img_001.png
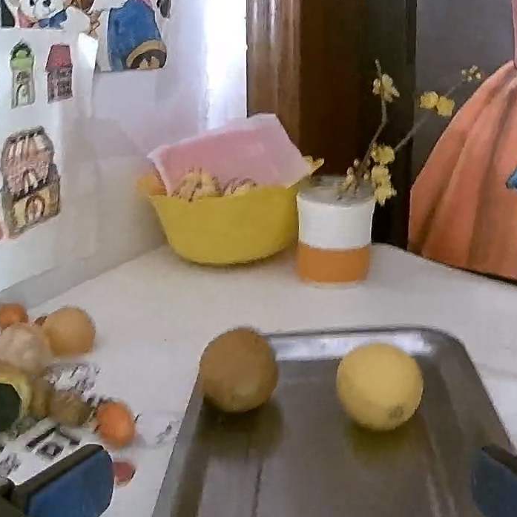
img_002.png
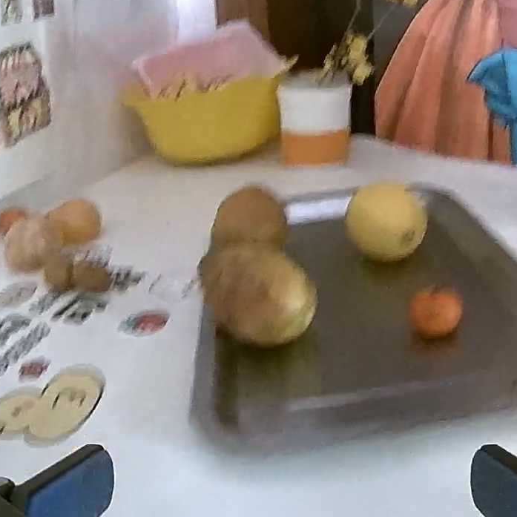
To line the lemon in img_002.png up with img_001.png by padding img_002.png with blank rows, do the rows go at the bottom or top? Top
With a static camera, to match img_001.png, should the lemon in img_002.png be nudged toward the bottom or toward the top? Toward the bottom
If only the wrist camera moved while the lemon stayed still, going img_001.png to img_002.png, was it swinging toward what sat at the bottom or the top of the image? The bottom
